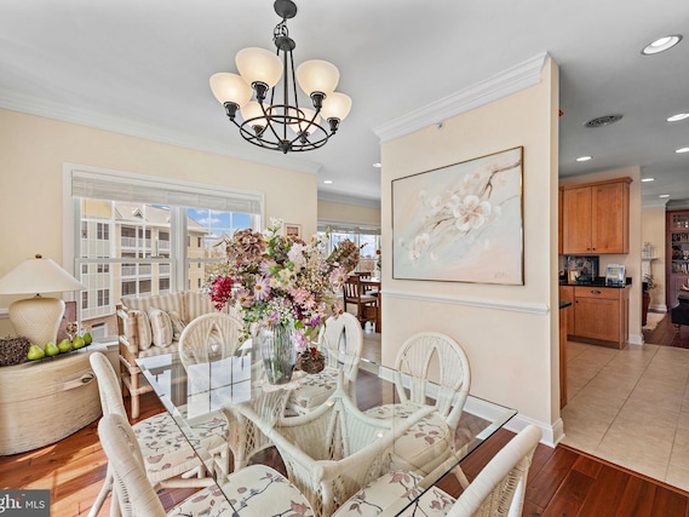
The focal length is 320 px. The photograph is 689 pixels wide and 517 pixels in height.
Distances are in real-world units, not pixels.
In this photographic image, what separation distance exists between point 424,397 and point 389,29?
2110mm

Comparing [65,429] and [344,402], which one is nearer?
[344,402]

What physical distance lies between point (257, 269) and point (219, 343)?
1.45 m

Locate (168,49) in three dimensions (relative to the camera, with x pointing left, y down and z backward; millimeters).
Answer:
(1124, -1344, -2076)

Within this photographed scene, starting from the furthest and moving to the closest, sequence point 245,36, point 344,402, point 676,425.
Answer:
point 676,425 > point 245,36 > point 344,402

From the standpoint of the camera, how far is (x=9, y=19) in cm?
186

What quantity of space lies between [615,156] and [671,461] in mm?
3729

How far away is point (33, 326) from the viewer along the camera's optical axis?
243 cm

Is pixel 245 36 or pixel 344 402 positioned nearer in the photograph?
pixel 344 402

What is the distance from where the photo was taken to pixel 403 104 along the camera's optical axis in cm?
276

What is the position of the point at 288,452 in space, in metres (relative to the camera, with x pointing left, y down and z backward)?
(0.21, 0.72, -1.19)

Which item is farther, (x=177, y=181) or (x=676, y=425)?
(x=177, y=181)

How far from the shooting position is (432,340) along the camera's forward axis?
198 cm

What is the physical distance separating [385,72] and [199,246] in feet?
9.19

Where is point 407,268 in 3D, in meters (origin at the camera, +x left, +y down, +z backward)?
(-0.62, 0.10, -3.08)

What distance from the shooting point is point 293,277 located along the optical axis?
1.51m

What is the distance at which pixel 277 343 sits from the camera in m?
1.66

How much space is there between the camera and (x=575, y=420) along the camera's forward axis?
2.43m

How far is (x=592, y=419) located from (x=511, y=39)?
283 centimetres

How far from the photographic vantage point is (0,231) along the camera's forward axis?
264 centimetres

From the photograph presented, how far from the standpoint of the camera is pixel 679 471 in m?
1.85

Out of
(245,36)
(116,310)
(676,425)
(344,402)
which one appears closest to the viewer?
(344,402)

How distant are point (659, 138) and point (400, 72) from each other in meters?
3.35
